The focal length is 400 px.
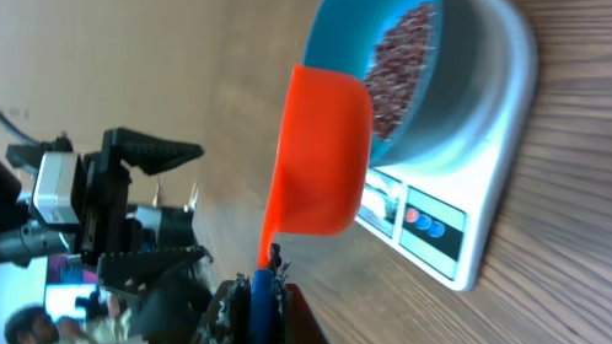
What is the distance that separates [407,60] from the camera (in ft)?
1.064

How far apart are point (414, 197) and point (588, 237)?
12.2 centimetres

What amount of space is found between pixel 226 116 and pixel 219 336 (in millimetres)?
923

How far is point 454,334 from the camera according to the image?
321 mm

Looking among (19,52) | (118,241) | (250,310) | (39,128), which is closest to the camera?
(250,310)

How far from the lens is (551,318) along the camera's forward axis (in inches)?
10.24

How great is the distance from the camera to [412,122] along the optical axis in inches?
9.45

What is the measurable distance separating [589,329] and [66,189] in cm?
33.5

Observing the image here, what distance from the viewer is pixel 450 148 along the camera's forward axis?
0.293 metres

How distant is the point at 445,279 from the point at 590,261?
9.6 centimetres

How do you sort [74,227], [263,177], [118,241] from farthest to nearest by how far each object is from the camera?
[263,177] → [118,241] → [74,227]

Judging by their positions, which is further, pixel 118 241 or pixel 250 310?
pixel 118 241

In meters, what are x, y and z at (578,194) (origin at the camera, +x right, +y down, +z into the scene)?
(0.162, 0.013, 0.253)

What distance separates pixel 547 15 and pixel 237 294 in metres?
0.295

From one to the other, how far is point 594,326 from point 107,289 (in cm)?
34.1

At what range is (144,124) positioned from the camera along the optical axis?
996 mm

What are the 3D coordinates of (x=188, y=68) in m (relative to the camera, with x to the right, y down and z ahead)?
(-0.304, -0.269, 1.002)

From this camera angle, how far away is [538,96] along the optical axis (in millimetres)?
279

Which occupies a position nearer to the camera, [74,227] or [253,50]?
[74,227]

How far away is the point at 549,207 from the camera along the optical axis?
0.266m

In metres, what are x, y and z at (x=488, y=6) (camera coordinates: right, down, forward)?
(0.124, -0.113, 0.277)

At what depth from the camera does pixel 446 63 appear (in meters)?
0.232

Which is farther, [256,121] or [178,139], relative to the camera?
[178,139]
